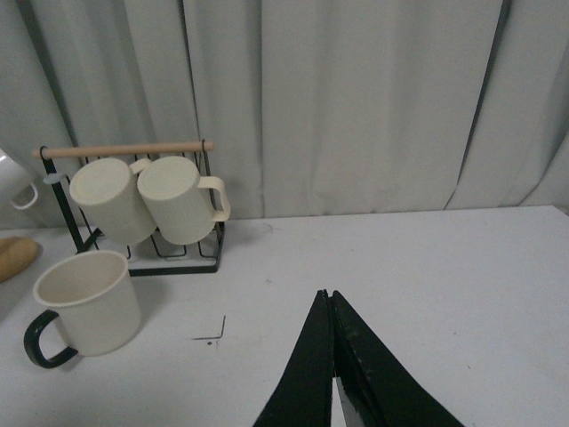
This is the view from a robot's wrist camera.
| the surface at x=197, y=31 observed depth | 45.4 centimeters |
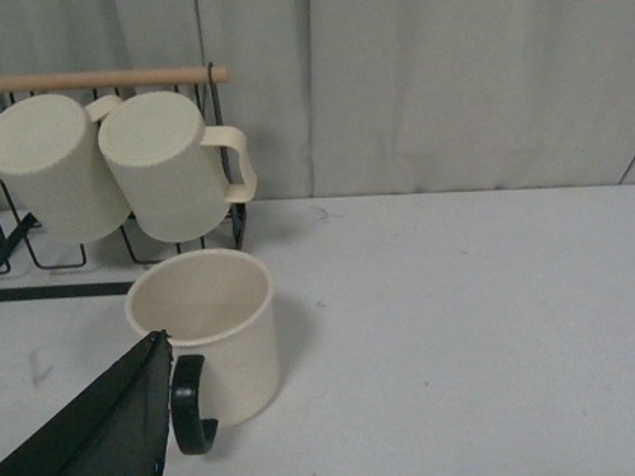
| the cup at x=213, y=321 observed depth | 45.9 centimeters |
